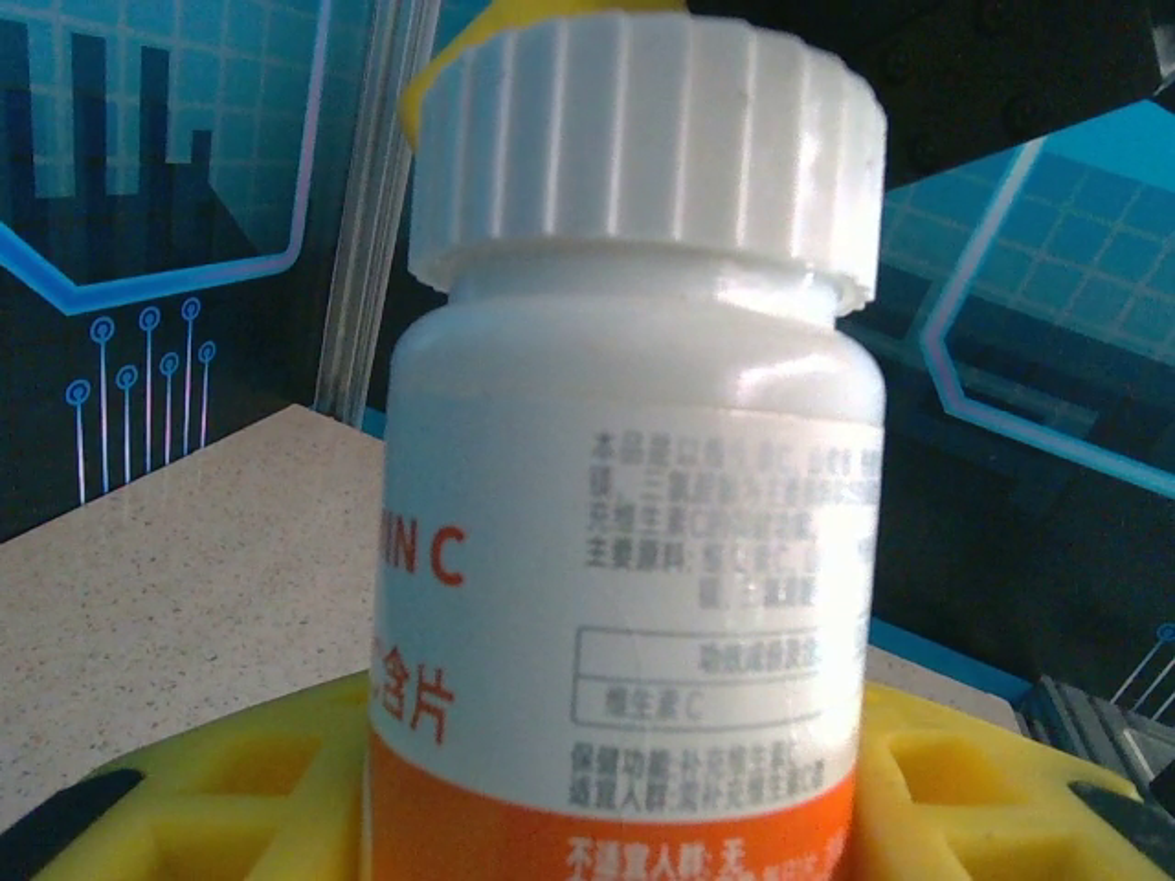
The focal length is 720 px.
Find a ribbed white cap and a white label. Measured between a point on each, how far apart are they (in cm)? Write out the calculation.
Ribbed white cap: pixel (716, 136), depth ≈ 4.6 cm
White label: pixel (621, 604), depth ≈ 4.5 cm
Difference in the image plane ≈ 3.1 cm
Depth difference = 4.6 - 4.5 = 0.1 cm
Distance = √(difference in the image plane² + depth difference²) = √(3.1² + 0.1²) = 3.1 cm
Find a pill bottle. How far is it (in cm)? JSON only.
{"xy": [634, 485], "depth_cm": 4.5}
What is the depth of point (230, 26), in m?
0.46
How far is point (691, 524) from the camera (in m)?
0.05
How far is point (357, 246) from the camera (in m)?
0.66
